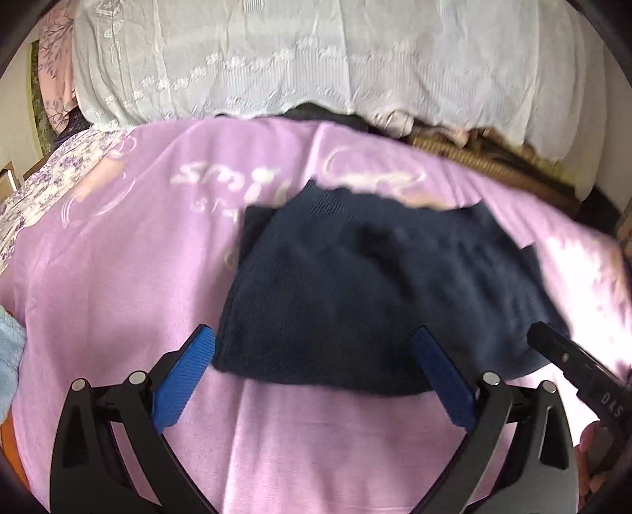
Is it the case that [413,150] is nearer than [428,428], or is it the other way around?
[428,428]

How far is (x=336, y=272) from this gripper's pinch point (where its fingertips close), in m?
0.076

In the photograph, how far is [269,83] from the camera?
0.474 meters

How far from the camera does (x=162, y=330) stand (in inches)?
6.11

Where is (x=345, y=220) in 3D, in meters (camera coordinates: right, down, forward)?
(0.030, -0.041, 0.239)

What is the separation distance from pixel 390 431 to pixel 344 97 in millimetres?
617

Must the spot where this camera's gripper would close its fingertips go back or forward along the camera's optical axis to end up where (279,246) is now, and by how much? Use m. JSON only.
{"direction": "forward", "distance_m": 0.075}

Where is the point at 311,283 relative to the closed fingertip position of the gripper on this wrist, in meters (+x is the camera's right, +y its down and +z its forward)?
(-0.002, -0.017, 0.055)

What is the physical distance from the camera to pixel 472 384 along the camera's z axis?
6.1 centimetres

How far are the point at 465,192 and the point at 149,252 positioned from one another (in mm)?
435

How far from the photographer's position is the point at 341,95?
48.2 cm

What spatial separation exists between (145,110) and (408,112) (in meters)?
0.747

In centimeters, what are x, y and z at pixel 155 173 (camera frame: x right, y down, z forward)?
(-24.8, -13.5, 30.1)

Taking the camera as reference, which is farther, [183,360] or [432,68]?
[432,68]

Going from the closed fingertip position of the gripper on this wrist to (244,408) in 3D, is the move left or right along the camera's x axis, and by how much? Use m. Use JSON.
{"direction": "left", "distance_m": 0.045}

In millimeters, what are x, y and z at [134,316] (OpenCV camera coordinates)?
(-148, 46, 156)

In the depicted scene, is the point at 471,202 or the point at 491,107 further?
the point at 491,107

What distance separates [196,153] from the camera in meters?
0.340

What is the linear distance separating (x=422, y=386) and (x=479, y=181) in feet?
1.225

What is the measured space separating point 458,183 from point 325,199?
0.808ft

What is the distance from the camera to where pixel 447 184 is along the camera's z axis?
333 millimetres

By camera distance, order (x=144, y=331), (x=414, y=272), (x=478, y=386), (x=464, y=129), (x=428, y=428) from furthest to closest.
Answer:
(x=464, y=129) > (x=414, y=272) > (x=144, y=331) > (x=428, y=428) > (x=478, y=386)

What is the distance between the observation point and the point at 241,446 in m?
0.113

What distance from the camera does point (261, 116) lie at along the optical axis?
53.5 centimetres

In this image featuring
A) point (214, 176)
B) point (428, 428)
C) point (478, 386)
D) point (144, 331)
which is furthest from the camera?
point (214, 176)

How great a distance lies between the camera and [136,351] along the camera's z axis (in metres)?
0.138
